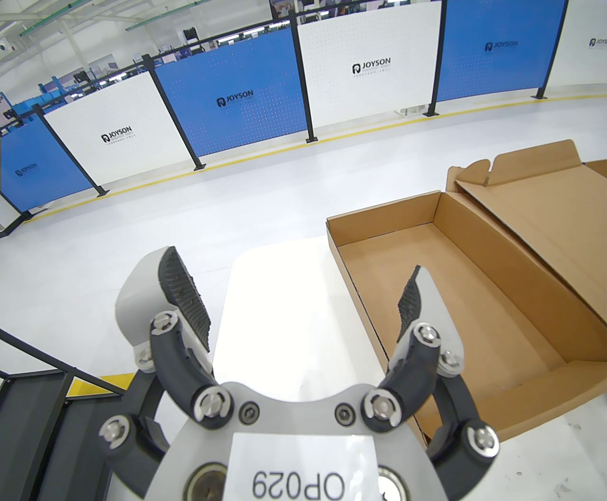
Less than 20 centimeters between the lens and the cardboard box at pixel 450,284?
no

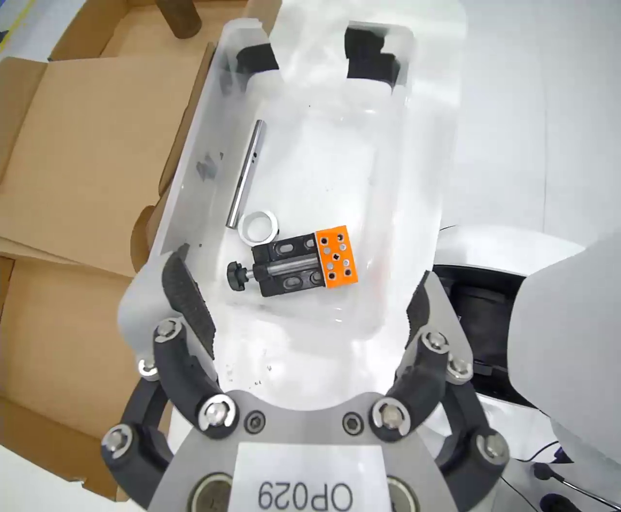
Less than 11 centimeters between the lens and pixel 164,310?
yes

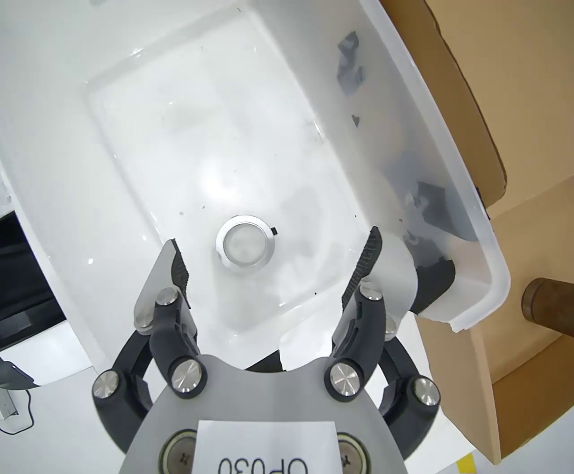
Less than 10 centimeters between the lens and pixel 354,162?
no

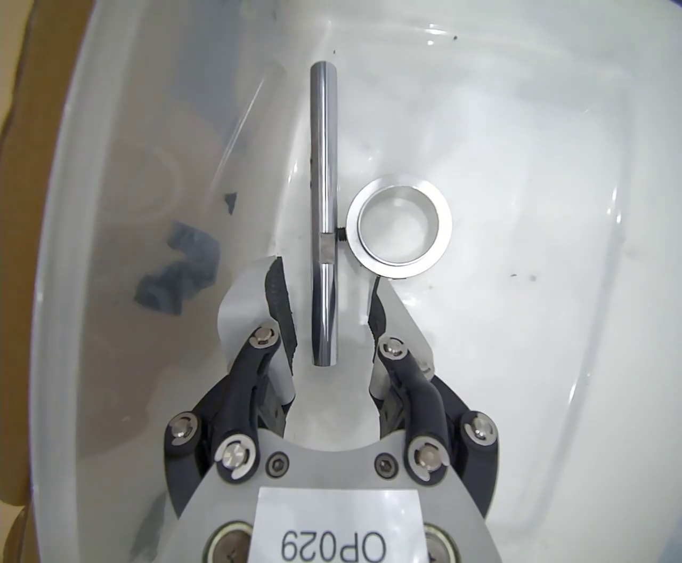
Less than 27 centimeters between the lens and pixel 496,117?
yes

